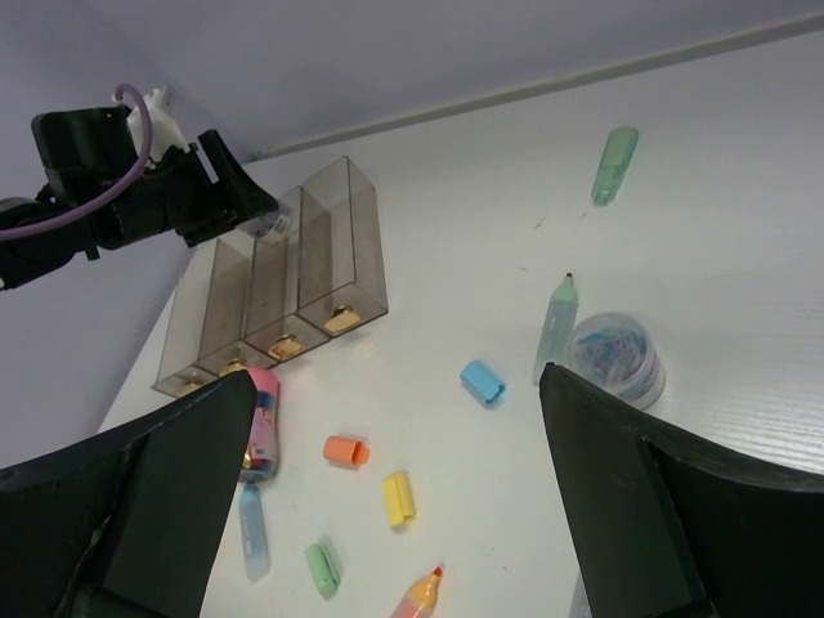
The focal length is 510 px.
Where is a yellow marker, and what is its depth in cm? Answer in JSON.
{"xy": [395, 486], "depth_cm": 43.2}
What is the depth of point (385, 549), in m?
0.42
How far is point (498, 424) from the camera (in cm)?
42.5
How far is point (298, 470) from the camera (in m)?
0.52
